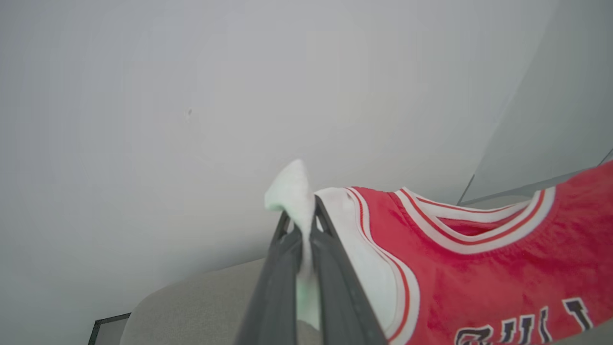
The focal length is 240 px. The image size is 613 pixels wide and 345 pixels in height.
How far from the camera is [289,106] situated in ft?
1.400

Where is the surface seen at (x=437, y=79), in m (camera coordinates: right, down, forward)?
(0.269, -0.175, 0.474)

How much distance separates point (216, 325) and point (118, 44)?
1.618ft

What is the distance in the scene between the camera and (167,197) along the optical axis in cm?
47.9

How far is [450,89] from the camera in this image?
49.9 cm

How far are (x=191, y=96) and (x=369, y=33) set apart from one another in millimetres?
308

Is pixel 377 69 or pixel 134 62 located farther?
pixel 377 69

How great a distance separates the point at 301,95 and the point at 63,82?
353 mm

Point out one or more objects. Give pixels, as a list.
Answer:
- garment [479,278]

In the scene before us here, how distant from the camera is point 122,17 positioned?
0.297 m

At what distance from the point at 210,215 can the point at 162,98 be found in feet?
0.930

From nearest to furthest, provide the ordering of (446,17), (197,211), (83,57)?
(83,57) → (446,17) → (197,211)

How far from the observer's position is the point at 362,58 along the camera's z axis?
40.9cm

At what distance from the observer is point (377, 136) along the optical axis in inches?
20.68

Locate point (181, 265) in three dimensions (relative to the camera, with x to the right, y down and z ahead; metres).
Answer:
(-0.331, 0.269, 0.621)

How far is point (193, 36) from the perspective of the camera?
32.8 centimetres

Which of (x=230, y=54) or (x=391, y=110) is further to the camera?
(x=391, y=110)

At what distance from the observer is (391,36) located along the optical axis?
0.398 meters
